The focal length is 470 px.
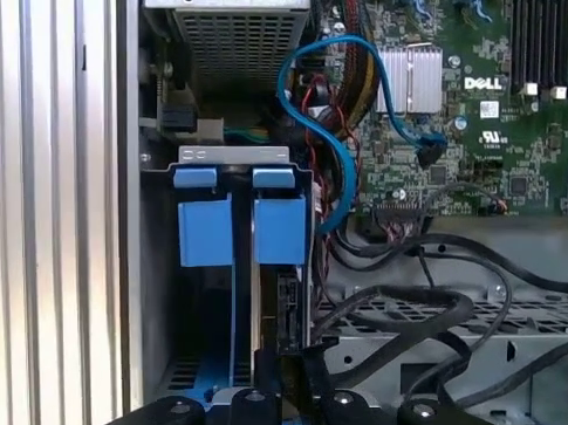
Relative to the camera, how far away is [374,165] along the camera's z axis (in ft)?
1.076

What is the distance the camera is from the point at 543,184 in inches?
13.49

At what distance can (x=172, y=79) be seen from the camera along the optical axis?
20.6cm

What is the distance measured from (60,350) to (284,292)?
0.221m

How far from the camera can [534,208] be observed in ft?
1.123

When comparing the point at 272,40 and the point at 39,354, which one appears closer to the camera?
the point at 272,40

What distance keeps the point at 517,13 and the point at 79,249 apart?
0.347 m

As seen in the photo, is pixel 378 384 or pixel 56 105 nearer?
pixel 378 384

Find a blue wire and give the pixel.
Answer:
(346, 159)

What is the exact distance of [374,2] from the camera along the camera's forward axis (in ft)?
1.064

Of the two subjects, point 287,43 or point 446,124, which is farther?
point 446,124

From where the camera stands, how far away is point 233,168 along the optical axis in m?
0.192

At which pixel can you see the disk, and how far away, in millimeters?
(281, 231), 187 millimeters

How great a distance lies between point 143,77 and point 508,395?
245mm

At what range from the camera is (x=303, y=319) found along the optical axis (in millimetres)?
197

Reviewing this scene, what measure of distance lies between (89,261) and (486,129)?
0.297 meters

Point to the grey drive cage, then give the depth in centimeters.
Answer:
[227, 155], 18.4 centimeters

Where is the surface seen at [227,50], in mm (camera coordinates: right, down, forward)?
(-27, -77, 221)

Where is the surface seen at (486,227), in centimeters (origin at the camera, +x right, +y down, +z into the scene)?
(14.8, 1.1, 35.1)

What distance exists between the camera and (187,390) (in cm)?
22.3
